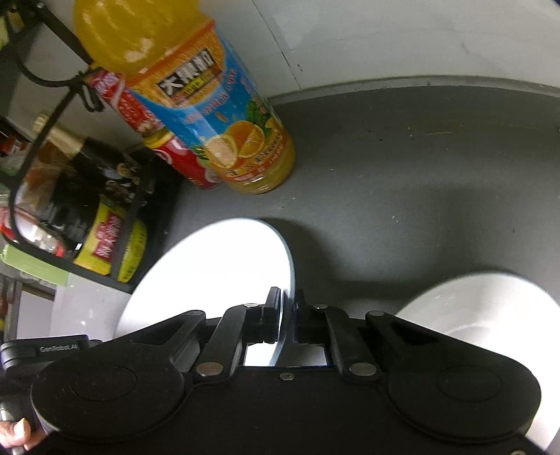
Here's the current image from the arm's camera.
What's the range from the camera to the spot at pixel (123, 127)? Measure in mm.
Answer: Approx. 261 mm
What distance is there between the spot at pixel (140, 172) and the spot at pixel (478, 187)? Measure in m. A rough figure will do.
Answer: Approx. 0.36 m
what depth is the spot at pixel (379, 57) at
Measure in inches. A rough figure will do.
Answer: Approx. 7 in
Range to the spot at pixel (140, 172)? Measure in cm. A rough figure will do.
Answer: Approx. 28 cm
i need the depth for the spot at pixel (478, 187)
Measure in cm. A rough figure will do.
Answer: Approx. 17 cm
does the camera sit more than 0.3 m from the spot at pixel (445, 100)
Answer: No
